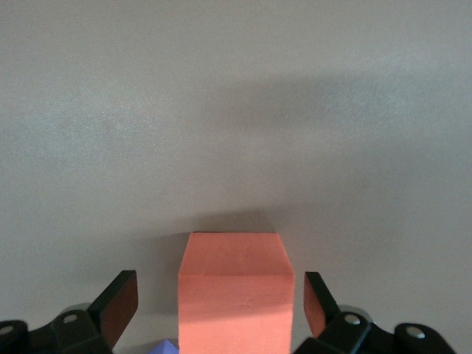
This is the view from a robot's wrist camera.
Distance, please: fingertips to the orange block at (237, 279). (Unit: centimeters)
Something like 2.2 centimeters.
